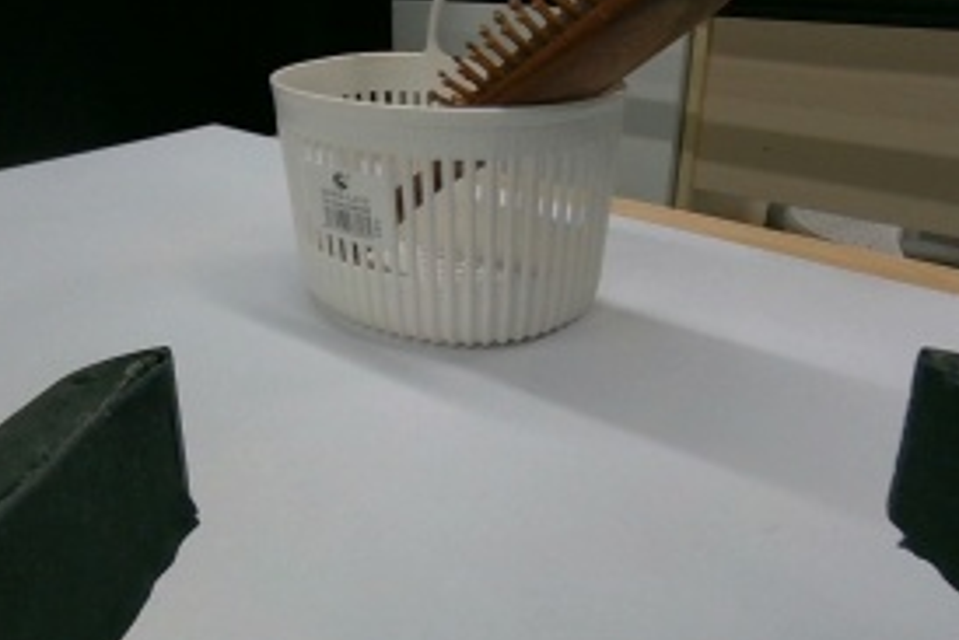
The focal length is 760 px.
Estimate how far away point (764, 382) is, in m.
0.296
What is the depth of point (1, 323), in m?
0.346
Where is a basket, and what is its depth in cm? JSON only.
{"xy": [446, 197], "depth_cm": 28.7}
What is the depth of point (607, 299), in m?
0.368
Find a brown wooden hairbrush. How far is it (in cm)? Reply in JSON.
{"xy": [614, 8], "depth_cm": 23.9}
